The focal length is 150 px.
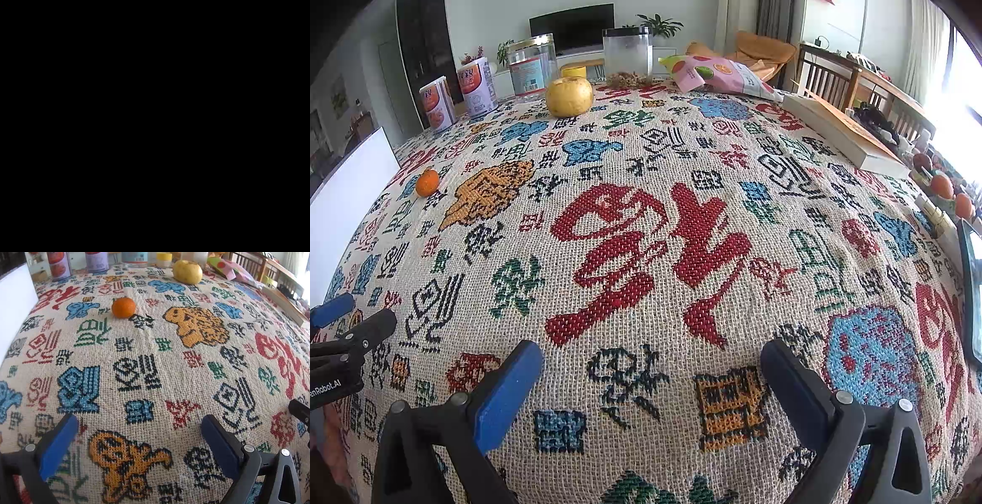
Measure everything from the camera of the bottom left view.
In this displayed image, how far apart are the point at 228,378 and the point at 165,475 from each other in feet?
0.350

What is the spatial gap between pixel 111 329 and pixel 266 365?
203 millimetres

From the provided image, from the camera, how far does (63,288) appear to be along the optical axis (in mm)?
257

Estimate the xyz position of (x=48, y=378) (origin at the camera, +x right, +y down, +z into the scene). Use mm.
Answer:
(-106, 1, 124)

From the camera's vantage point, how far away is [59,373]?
128 mm

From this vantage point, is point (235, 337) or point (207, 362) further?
point (235, 337)

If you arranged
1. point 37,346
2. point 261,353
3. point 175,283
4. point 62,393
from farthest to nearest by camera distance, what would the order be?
point 175,283
point 261,353
point 37,346
point 62,393

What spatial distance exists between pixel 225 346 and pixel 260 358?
0.055 m

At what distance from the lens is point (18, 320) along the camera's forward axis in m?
0.160

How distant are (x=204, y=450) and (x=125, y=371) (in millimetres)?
96

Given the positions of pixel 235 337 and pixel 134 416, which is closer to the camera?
pixel 134 416

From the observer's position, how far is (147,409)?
117 mm

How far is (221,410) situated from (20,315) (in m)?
0.318

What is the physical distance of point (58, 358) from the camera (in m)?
0.139

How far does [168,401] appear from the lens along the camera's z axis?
122mm

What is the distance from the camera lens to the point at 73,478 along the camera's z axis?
79 mm

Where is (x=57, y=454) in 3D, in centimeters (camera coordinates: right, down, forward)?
(-5.5, 4.6, 6.7)

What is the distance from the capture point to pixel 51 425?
99 millimetres

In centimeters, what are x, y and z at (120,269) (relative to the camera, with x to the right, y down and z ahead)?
(-8.5, -28.6, 31.9)

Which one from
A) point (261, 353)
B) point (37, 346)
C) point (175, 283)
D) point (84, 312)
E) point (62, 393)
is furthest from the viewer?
point (175, 283)

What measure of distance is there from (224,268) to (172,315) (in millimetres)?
340

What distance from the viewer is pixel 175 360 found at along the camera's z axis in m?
0.148

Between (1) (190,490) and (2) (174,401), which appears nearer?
(1) (190,490)
